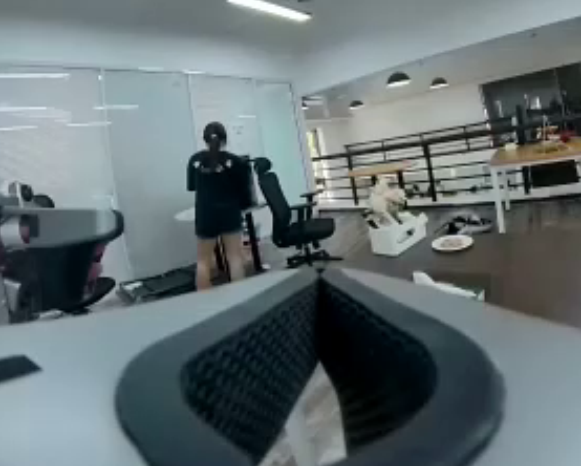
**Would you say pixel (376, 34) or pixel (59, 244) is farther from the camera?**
Pixel (376, 34).

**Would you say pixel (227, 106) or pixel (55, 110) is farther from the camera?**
Pixel (227, 106).

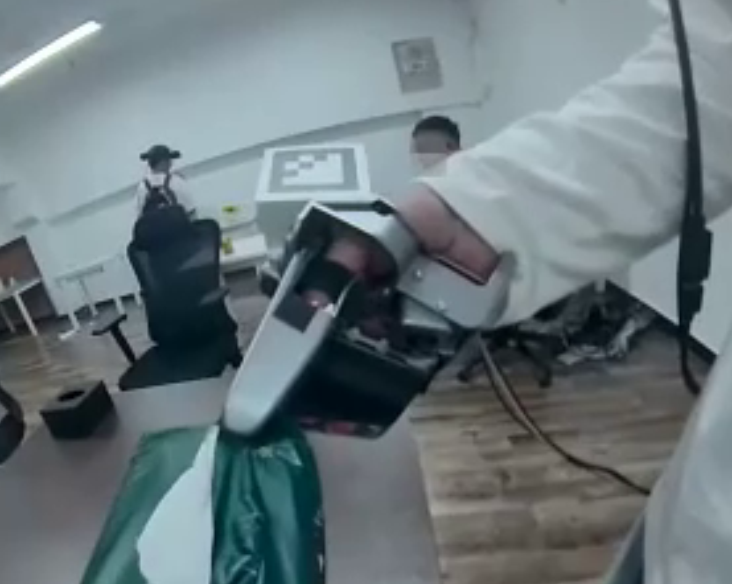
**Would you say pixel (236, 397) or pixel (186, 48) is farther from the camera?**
Pixel (186, 48).

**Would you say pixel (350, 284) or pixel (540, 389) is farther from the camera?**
Pixel (540, 389).

